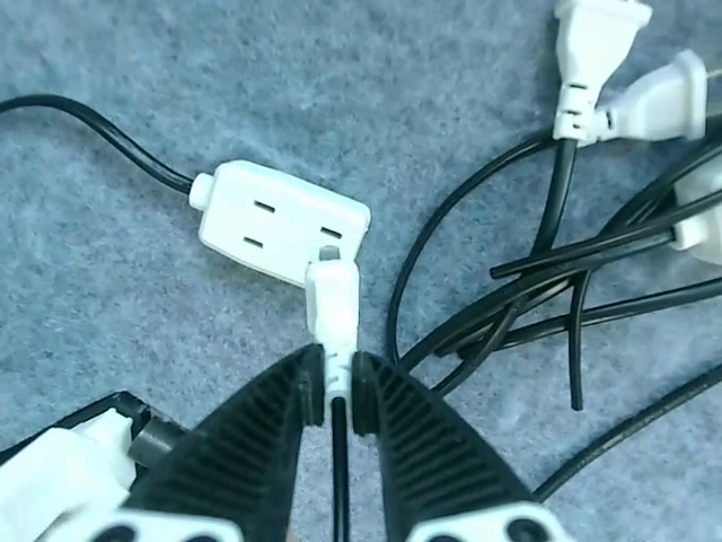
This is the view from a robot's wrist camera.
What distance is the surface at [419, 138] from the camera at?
It's roughly 165 mm from the lens.
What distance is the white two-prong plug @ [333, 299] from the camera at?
It's roughly 131 mm from the lens.
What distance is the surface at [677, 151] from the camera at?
It's roughly 158 mm from the lens.
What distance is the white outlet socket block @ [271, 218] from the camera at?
It's roughly 158 mm from the lens.
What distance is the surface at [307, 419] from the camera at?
It's roughly 116 mm from the lens.
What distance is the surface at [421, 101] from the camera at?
It's roughly 162 mm from the lens.
